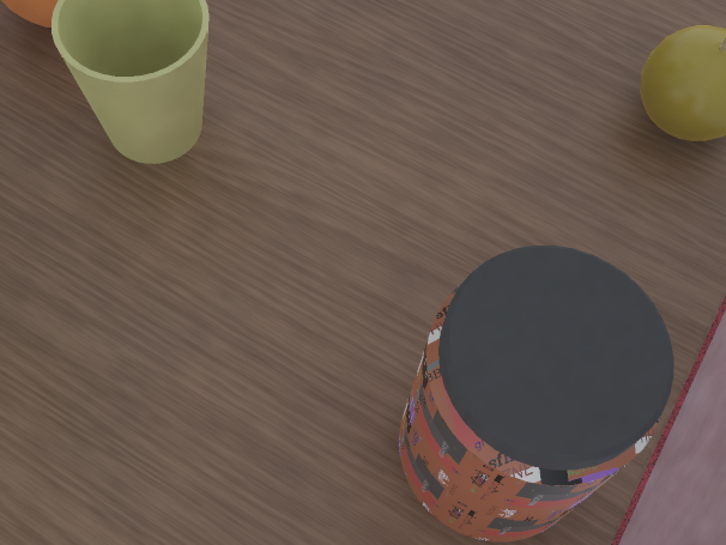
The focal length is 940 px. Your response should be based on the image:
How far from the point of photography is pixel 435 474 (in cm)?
37.7

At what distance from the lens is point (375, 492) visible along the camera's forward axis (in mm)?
429

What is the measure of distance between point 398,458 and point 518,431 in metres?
0.136

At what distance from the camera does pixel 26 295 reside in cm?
46.1

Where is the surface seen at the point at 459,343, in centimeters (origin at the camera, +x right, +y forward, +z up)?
(3.3, 32.2, -2.4)

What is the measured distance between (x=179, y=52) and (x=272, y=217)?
10.0cm

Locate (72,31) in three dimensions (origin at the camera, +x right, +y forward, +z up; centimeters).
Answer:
(-14.1, 44.8, 11.7)

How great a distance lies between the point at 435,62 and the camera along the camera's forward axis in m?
0.540

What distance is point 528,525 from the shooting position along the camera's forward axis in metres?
0.385

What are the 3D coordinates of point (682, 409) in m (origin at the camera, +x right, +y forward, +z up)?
(0.388, 1.155, -0.166)

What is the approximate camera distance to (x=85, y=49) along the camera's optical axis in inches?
18.28

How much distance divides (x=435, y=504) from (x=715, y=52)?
271 mm

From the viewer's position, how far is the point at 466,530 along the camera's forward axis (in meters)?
0.409

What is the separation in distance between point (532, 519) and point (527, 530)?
25 mm

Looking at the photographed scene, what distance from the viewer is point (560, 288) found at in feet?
1.096

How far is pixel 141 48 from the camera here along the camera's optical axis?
492 mm
